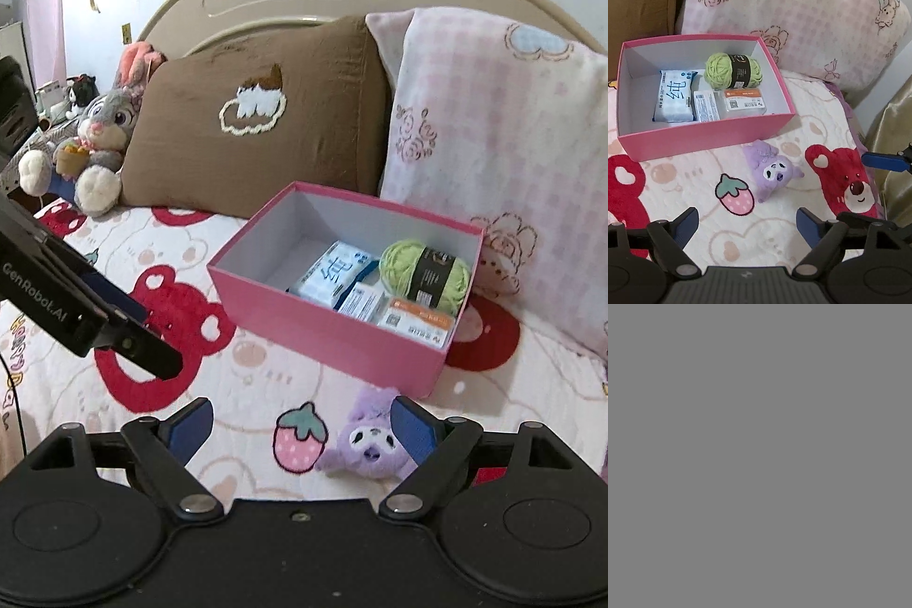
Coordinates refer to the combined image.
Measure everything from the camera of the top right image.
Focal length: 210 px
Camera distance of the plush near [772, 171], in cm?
36.7 cm
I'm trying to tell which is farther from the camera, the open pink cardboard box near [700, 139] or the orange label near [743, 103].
The orange label
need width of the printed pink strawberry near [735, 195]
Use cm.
7.8 cm
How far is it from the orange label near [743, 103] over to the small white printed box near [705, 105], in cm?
7.7 cm
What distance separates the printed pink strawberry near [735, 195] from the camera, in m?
0.368 m
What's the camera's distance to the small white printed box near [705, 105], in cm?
38.0 cm
